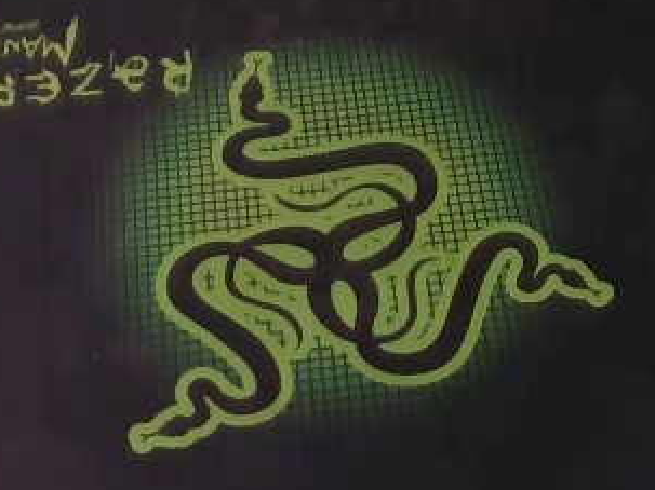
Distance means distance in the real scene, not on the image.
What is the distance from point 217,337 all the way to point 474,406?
3.06 inches

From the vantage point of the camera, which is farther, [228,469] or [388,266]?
[388,266]

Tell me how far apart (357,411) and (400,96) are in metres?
0.115

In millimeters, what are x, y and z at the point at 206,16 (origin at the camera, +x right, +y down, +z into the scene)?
(-41, -78, 453)

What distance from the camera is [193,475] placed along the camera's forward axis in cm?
35.9

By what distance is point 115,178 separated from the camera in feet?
1.367

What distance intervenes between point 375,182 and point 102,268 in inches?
3.47

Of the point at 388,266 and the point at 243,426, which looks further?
the point at 388,266

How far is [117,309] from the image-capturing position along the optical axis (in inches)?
15.35

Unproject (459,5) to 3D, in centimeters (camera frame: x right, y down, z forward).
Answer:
(4.5, -8.2, 45.1)

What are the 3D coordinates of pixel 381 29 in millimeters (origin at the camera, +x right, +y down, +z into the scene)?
(18, -73, 446)

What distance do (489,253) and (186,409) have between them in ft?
0.335

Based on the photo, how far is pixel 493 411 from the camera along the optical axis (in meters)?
0.366

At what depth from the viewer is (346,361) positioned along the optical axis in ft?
1.236

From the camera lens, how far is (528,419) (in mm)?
365

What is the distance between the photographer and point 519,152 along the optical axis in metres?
0.416

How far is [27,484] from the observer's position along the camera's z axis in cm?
36.1

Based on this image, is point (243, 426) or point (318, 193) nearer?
point (243, 426)

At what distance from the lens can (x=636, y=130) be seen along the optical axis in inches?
16.50

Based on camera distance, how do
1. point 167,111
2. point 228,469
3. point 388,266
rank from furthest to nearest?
point 167,111, point 388,266, point 228,469

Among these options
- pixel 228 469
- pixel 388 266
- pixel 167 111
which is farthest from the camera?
pixel 167 111

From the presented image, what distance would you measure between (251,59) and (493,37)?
82 mm
